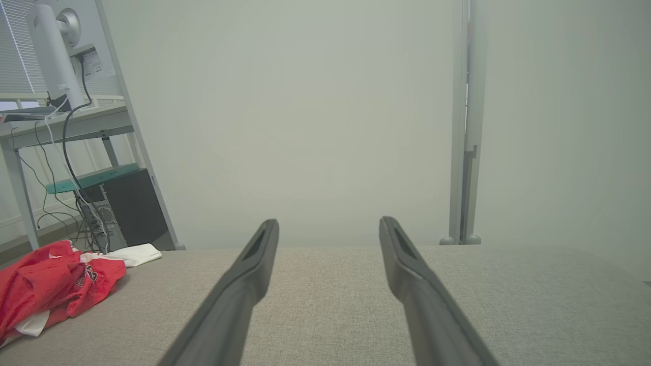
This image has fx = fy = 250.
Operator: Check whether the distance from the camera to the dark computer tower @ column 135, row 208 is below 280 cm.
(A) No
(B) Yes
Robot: (B) Yes
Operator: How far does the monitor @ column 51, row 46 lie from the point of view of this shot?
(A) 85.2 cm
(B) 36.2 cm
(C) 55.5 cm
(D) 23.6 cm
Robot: (A) 85.2 cm
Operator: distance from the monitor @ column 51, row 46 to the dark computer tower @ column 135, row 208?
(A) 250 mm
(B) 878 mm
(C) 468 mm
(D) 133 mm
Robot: (B) 878 mm
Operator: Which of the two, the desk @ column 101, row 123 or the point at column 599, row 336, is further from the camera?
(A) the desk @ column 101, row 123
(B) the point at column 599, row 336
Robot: (A) the desk @ column 101, row 123
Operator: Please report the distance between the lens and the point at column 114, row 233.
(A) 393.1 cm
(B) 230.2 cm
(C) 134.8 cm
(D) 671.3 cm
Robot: (C) 134.8 cm
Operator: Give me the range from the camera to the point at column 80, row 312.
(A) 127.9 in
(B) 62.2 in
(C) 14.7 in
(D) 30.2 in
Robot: (C) 14.7 in
